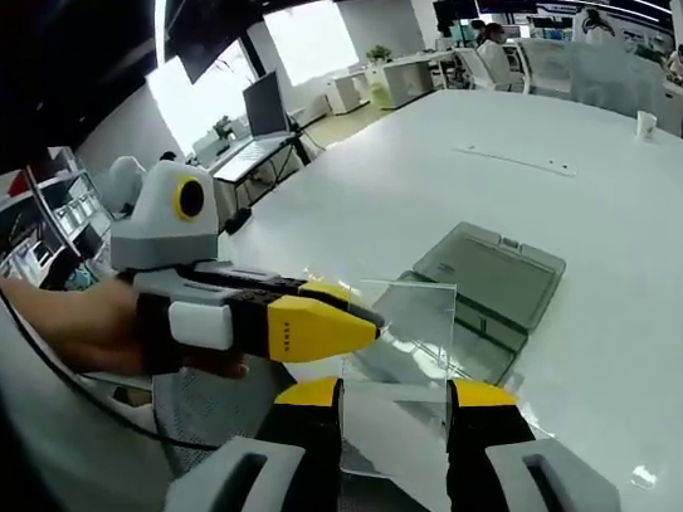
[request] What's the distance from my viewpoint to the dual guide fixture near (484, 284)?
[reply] Approx. 27.5cm.
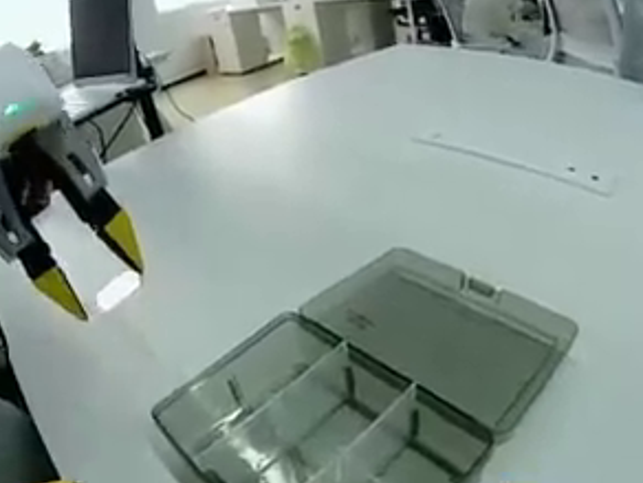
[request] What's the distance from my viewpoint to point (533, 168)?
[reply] Approx. 53.1cm.
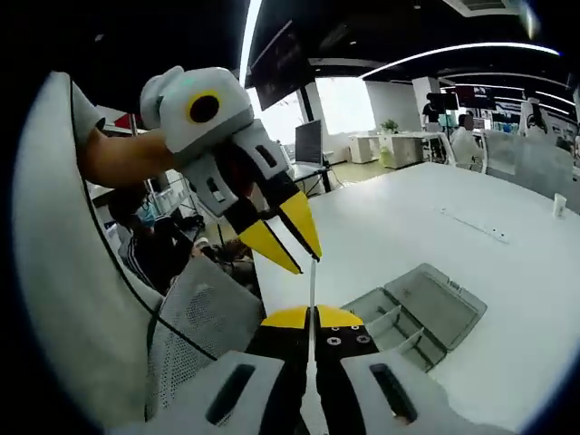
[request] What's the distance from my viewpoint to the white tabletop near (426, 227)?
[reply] Approx. 45.9cm.
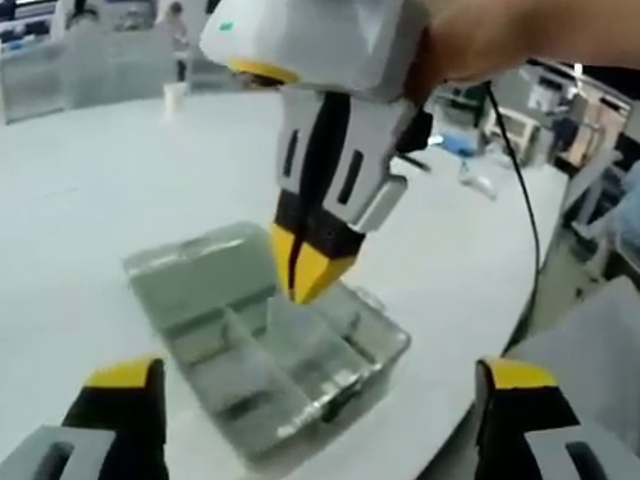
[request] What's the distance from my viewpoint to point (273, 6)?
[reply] Approx. 8.2cm.
